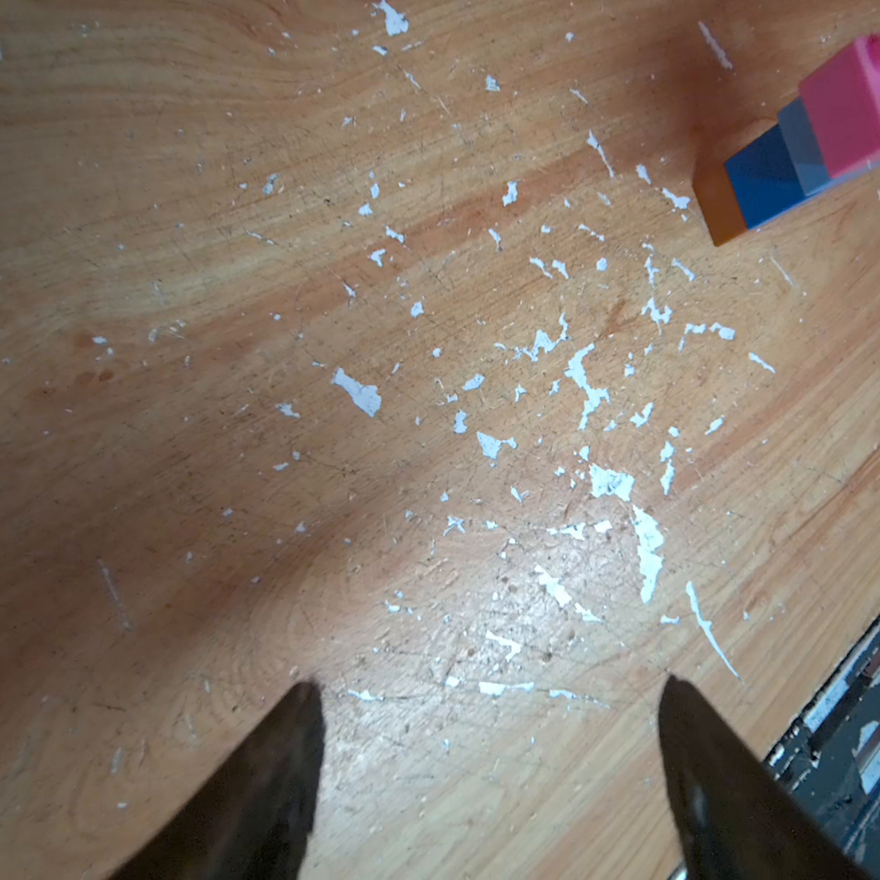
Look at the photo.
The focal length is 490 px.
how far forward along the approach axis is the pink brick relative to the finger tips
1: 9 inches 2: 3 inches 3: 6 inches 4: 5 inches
4: 5 inches
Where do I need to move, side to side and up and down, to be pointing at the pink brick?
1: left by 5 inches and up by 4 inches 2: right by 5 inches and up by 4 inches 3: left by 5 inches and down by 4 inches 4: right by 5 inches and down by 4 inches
2: right by 5 inches and up by 4 inches
